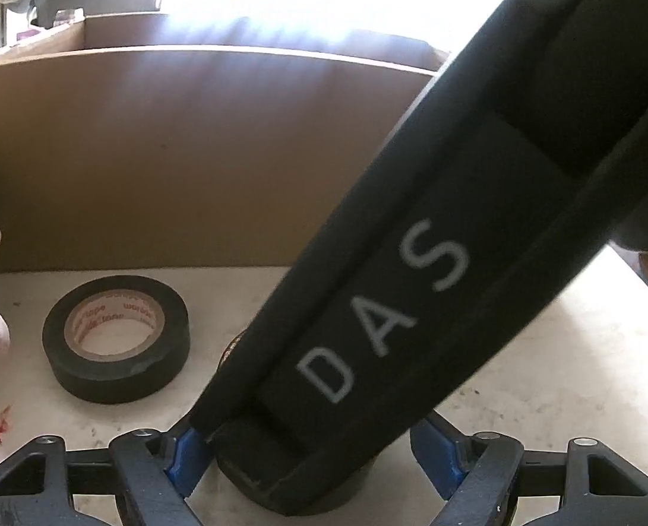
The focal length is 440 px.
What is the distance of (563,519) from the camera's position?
58 mm

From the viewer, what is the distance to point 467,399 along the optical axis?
19.2 cm

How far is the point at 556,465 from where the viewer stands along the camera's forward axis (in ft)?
0.272

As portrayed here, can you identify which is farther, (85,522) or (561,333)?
(561,333)

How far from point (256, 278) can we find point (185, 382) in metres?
0.087

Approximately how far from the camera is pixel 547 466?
84 mm

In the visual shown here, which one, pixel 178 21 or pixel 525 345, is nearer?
pixel 525 345

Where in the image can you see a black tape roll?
(115, 331)

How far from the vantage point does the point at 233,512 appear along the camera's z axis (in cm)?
13.2

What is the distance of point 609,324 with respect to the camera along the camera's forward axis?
0.263 m

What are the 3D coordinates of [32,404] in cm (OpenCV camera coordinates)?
(-12.0, 5.6, 14.8)

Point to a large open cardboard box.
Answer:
[173, 156]

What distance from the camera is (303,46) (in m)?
0.475

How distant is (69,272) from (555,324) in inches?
11.65

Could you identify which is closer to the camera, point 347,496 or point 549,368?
point 347,496

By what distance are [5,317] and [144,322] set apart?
8.4cm

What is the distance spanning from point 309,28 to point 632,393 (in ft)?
1.554

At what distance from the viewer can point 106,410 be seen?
5.99 inches

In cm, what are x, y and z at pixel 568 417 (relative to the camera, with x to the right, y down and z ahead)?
(12.4, 7.5, 19.0)
